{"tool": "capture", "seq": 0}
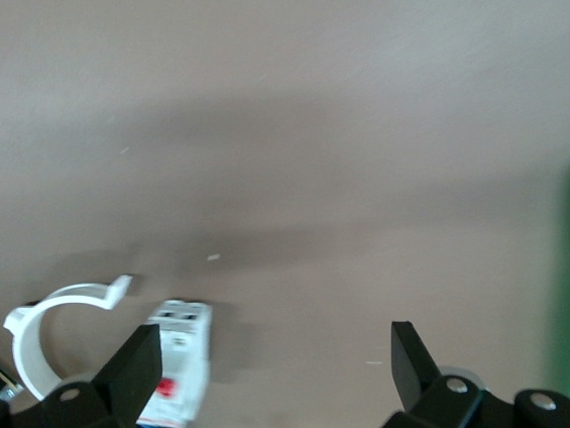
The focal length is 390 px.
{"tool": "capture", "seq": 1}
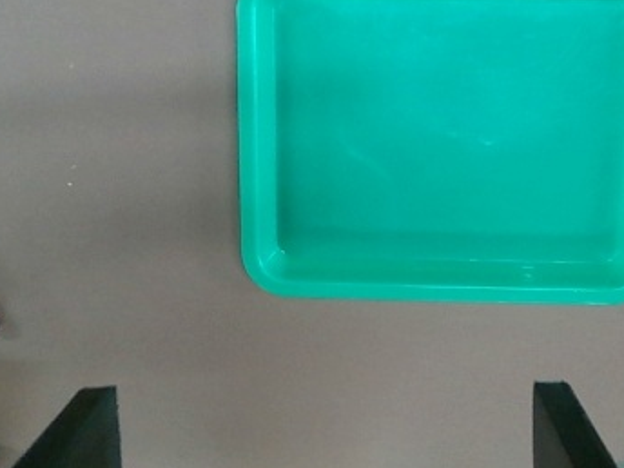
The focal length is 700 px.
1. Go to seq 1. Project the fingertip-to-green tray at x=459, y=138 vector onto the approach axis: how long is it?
40.3 centimeters
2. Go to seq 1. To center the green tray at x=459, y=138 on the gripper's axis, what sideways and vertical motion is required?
Right 8.4 centimeters / up 1.5 centimeters
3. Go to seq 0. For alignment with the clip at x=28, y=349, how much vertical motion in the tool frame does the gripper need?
Down 9.1 centimeters
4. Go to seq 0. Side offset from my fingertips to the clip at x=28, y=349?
Left 21.3 centimeters
